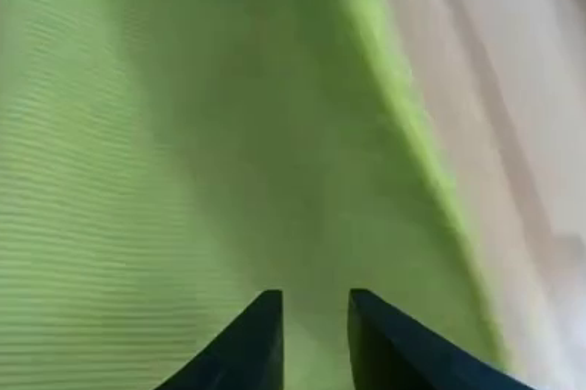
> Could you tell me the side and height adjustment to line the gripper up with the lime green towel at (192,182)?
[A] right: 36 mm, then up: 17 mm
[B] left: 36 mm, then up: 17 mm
B
